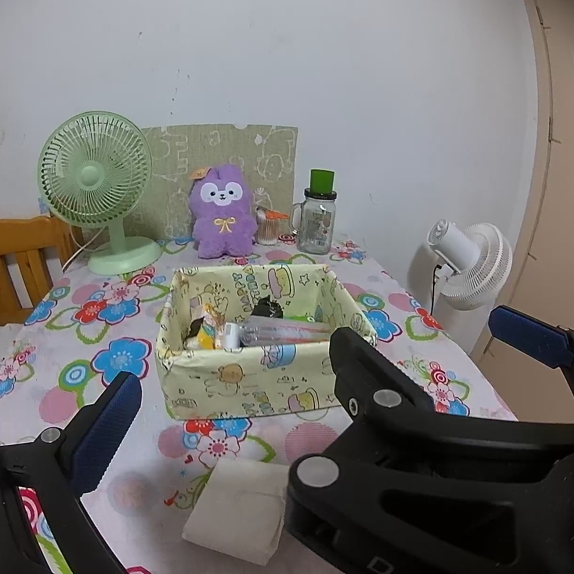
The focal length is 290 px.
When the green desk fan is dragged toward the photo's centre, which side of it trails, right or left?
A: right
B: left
B
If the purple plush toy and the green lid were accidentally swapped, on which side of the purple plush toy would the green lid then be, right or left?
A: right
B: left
B
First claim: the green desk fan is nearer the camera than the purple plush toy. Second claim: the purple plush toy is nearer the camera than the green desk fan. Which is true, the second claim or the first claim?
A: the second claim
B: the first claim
B
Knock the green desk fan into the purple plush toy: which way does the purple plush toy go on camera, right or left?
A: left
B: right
B
